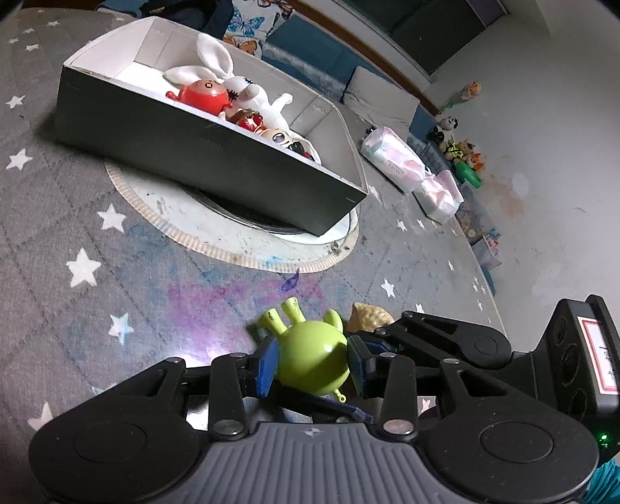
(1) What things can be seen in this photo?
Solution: An open box of toys, a green toy, a tan object, a round white mat, two soft packs, some background toys and a black gripper are in view.
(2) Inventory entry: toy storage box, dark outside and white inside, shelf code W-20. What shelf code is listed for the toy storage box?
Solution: W-20
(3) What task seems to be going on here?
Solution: Picking up toys and putting them in a box
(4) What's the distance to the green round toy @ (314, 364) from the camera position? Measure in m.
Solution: 0.15 meters
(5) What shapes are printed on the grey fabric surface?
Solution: White stars
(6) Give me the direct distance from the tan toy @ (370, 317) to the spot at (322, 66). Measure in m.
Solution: 1.96 meters
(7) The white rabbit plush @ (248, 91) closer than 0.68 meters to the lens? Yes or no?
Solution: Yes
